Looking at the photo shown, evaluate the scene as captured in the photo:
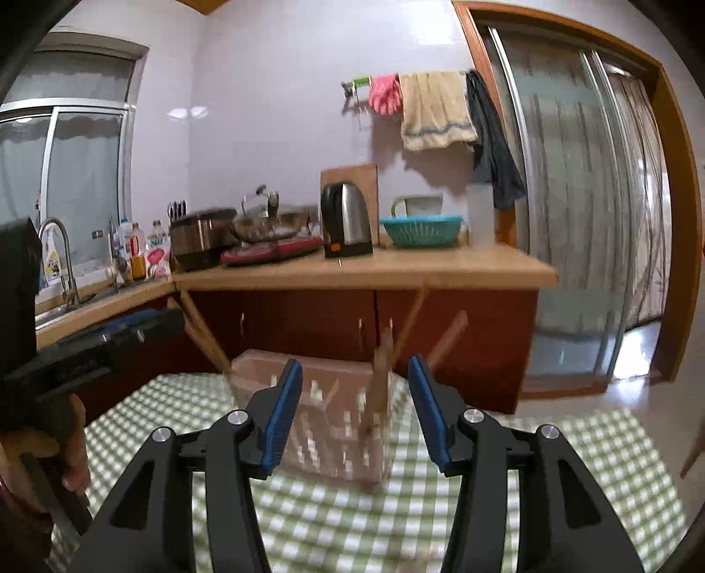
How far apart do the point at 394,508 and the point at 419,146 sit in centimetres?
106.4

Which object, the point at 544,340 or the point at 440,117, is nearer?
the point at 440,117

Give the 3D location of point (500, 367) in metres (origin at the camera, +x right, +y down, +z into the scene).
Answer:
(0.342, 0.164, 0.555)

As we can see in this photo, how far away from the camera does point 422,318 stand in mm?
579

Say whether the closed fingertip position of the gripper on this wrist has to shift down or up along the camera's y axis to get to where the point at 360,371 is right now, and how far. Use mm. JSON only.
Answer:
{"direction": "down", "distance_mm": 41}

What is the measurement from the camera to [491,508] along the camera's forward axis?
42 millimetres

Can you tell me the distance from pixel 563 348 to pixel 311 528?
1598 mm

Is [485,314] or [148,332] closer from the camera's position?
[148,332]

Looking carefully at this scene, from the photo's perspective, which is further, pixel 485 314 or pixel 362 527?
pixel 485 314

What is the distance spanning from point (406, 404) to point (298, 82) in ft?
4.647

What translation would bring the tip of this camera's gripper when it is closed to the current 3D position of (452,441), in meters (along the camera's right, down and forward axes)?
(0.028, 0.007, -0.060)

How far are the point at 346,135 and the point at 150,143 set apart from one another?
115.2 centimetres

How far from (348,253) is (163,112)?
61.24 inches

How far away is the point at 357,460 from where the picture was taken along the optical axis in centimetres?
24.3

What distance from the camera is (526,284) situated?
0.467m

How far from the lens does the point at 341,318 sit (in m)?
0.640

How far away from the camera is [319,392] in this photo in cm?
30.1

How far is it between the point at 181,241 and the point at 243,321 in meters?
0.473

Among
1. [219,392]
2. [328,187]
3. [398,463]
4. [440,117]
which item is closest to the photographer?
[398,463]

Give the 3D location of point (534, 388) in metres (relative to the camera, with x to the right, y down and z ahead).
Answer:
(0.996, 0.506, 1.191)

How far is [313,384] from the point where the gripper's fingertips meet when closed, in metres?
0.188

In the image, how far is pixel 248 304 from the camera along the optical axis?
71.8 centimetres

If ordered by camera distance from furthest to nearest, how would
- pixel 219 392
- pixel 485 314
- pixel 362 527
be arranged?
1. pixel 485 314
2. pixel 219 392
3. pixel 362 527

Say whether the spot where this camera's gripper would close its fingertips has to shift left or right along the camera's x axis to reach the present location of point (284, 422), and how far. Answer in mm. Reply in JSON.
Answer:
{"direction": "left", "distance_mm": 26}

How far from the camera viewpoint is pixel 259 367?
0.315 metres

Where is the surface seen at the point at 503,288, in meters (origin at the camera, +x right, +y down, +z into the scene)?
(0.311, -0.018, 0.504)

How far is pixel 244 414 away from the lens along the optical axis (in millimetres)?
76
